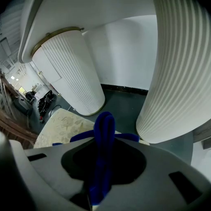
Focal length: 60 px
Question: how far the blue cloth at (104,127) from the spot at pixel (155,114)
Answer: Looks like 0.231 metres.

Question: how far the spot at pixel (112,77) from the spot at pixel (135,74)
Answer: Looks like 0.259 metres.

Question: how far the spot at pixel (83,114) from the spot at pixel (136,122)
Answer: Looks like 0.541 metres.

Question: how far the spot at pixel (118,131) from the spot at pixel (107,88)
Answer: Looks like 0.600 metres.

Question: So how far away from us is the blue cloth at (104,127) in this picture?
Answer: Roughly 0.096 metres from the viewpoint.

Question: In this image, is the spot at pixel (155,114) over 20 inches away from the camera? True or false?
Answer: False.

